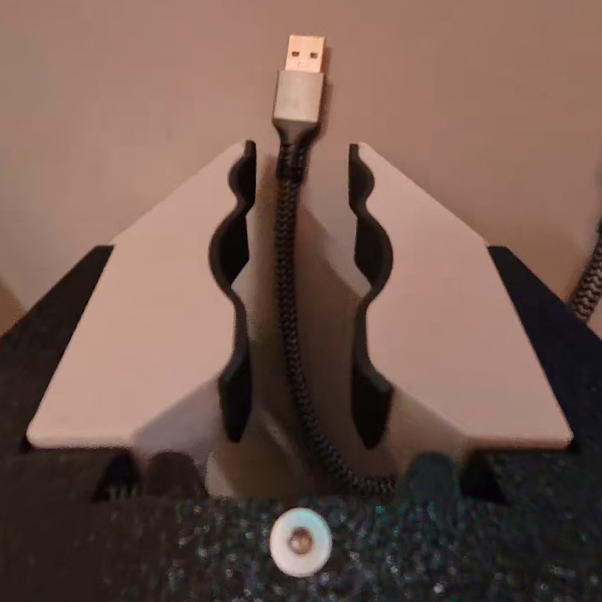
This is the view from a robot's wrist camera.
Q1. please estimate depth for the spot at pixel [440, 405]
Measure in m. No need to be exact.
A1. Maybe 0.07 m.

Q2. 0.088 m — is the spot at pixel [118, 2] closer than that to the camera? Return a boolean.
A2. False

